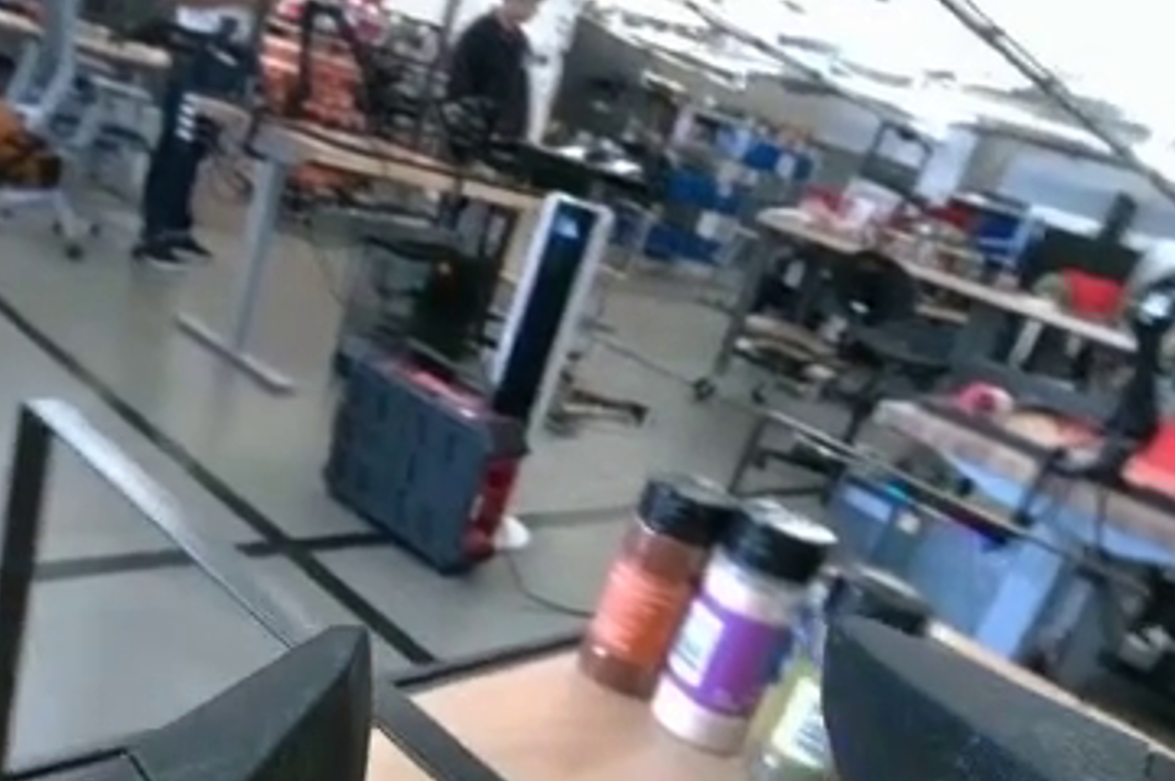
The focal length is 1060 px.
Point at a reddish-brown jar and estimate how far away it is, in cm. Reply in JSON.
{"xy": [685, 509], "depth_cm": 48.0}
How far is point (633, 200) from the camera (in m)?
4.472
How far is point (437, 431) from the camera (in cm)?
262.8
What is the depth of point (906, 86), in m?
4.244
